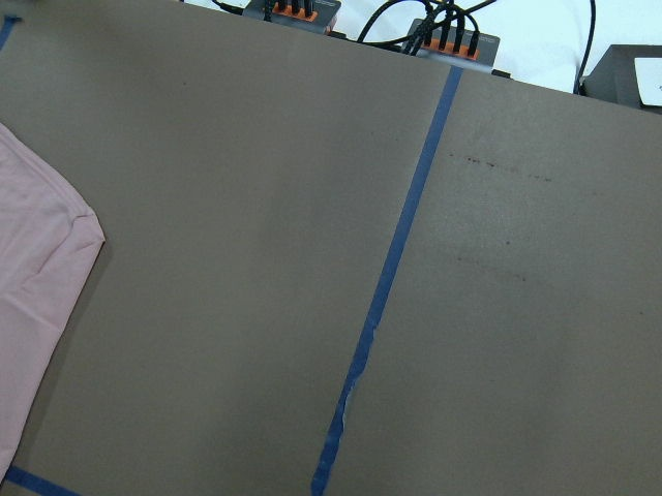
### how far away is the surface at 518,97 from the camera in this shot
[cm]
Around 38.1 centimeters.

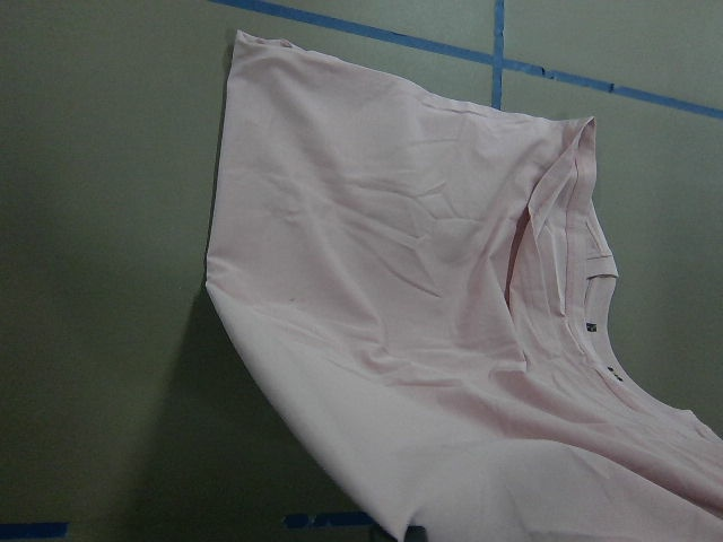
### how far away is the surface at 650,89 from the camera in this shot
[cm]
Around 48.0 centimeters.

